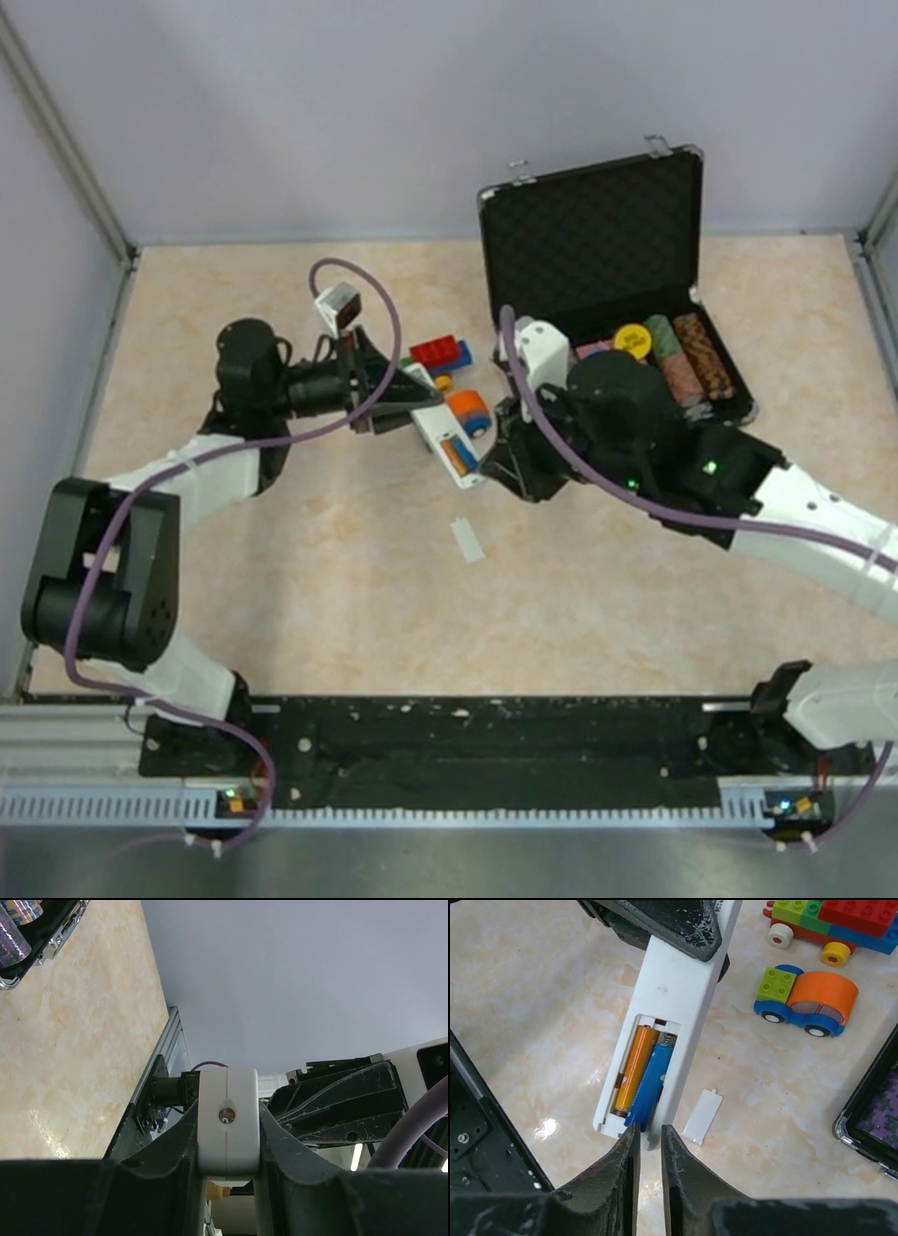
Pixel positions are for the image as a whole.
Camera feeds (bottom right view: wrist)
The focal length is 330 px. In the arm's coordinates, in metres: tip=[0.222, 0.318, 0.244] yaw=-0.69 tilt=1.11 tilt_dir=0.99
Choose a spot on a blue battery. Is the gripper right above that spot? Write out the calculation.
Blue battery: pixel (652, 1080)
Spot straight below the gripper: (654, 1133)
Offset right in the image ≈ 0.001 m
Offset up in the image ≈ 0.024 m
Image right, in the arm's axes = (cos(yaw), sin(yaw)) = (cos(-0.69), sin(-0.69)) = (0.771, -0.637)
Image up, in the arm's axes = (-sin(yaw), cos(yaw)) = (0.637, 0.771)
Move = offset right · image right + offset up · image up = 0.001 · (0.771, -0.637) + 0.024 · (0.637, 0.771) = (0.016, 0.018) m
Goal = tip + move = (0.222, 0.318) + (0.016, 0.018) = (0.238, 0.336) m
Length of the move = √(0.016² + 0.018²) = 0.024 m
Lined up (within 0.02 m)? 0.024 ≥ 0.02, so no
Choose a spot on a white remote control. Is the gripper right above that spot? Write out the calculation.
White remote control: pixel (681, 992)
Spot straight below the gripper: (654, 1133)
Offset right in the image ≈ 0.016 m
Offset up in the image ≈ 0.064 m
Image right, in the arm's axes = (cos(yaw), sin(yaw)) = (cos(-0.69), sin(-0.69)) = (0.771, -0.637)
Image up, in the arm's axes = (-sin(yaw), cos(yaw)) = (0.637, 0.771)
Move = offset right · image right + offset up · image up = 0.016 · (0.771, -0.637) + 0.064 · (0.637, 0.771) = (0.053, 0.039) m
Goal = tip + move = (0.222, 0.318) + (0.053, 0.039) = (0.275, 0.357) m
Length of the move = √(0.053² + 0.039²) = 0.066 m
Lined up (within 0.02 m)? 0.066 ≥ 0.02, so no
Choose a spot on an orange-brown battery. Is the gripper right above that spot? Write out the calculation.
Orange-brown battery: pixel (635, 1065)
Spot straight below the gripper: (654, 1133)
Offset right in the image ≈ -0.008 m
Offset up in the image ≈ 0.032 m
Image right, in the arm's axes = (cos(yaw), sin(yaw)) = (cos(-0.69), sin(-0.69)) = (0.771, -0.637)
Image up, in the arm's axes = (-sin(yaw), cos(yaw)) = (0.637, 0.771)
Move = offset right · image right + offset up · image up = -0.008 · (0.771, -0.637) + 0.032 · (0.637, 0.771) = (0.014, 0.030) m
Goal = tip + move = (0.222, 0.318) + (0.014, 0.030) = (0.236, 0.348) m
Length of the move = √(0.014² + 0.030²) = 0.033 m
Lined up (within 0.02 m)? 0.033 ≥ 0.02, so no
